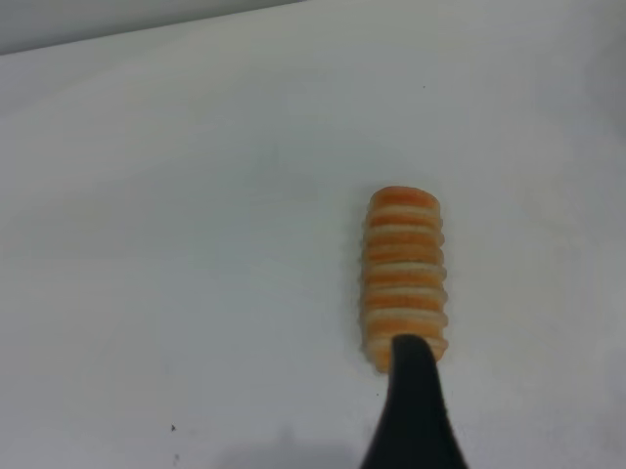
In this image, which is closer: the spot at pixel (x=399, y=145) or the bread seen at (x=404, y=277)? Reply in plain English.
The nearer to the camera, of the spot at pixel (x=399, y=145) and the bread seen at (x=404, y=277), is the bread seen at (x=404, y=277).
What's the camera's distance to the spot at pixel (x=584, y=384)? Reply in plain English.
The camera is separated from the spot at pixel (x=584, y=384) by 46.3 cm.
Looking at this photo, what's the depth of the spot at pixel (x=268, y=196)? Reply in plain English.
Seen from the camera, the spot at pixel (x=268, y=196) lies at a depth of 52.1 cm.
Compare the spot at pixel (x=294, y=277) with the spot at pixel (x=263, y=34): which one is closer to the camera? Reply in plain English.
Of the spot at pixel (x=294, y=277) and the spot at pixel (x=263, y=34), the one in front from the camera's view is the spot at pixel (x=294, y=277).
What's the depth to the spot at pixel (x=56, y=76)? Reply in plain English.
The camera is separated from the spot at pixel (x=56, y=76) by 56.6 cm.
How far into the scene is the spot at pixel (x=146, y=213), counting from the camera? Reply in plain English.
Seen from the camera, the spot at pixel (x=146, y=213) lies at a depth of 51.5 cm.
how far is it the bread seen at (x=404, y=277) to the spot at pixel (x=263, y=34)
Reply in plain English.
A straight line from the bread seen at (x=404, y=277) to the spot at pixel (x=263, y=34) would be 28.8 cm long.
